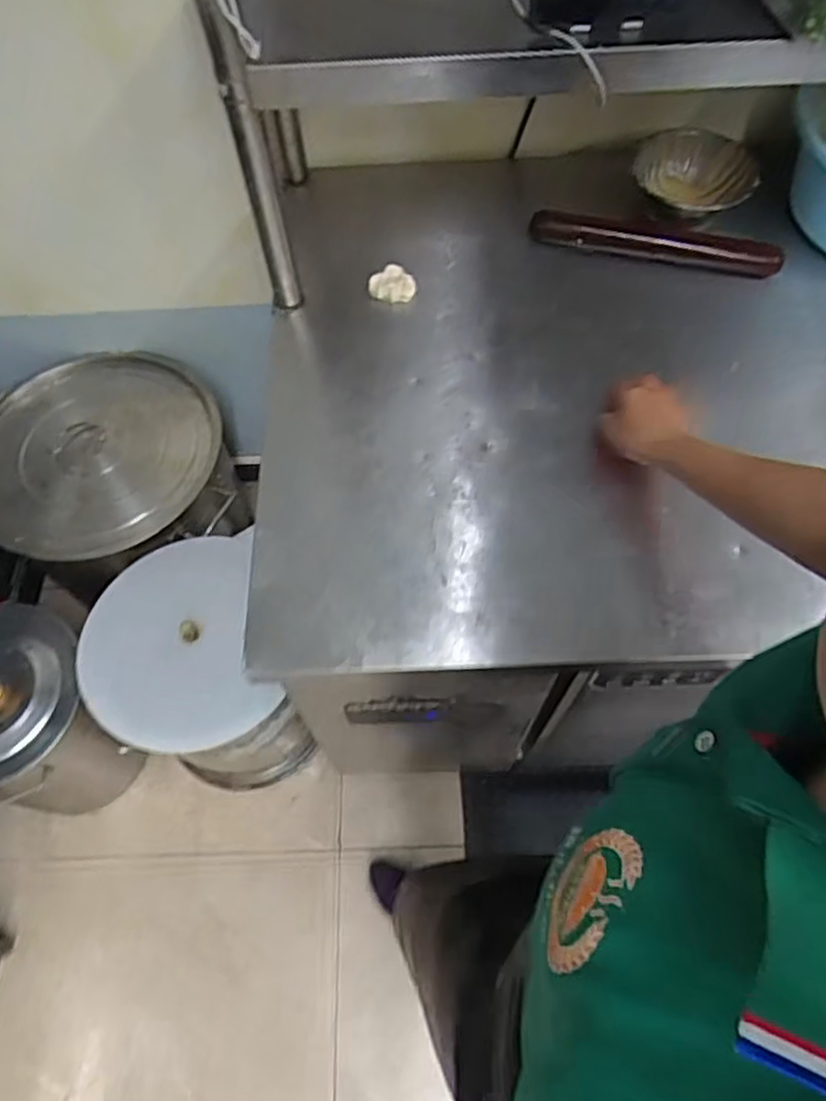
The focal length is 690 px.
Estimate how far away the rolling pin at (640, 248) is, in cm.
92.6
